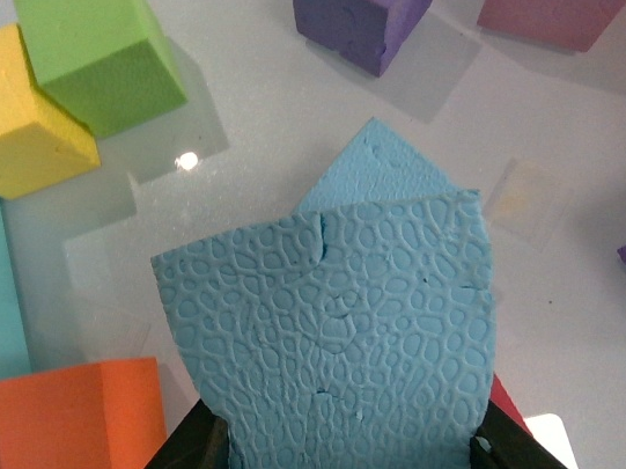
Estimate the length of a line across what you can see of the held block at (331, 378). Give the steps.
Physical span ≈ 5.1 cm
Edge pixels: (201, 397), (494, 356)
Span in the image = √((494 − 201)² + (397 − 356)²) = 296 px
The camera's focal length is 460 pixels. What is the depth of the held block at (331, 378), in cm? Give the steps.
Distance = focal length × physical span / span in the image = 460 × 5.1 / 296 = 7.9 cm
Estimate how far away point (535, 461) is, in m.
0.07
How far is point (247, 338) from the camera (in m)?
0.08
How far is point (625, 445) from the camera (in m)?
0.22
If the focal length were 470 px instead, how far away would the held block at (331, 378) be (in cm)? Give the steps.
Distance = focal length × physical span / span in the image = 470 × 5.1 / 296 = 8.1 cm
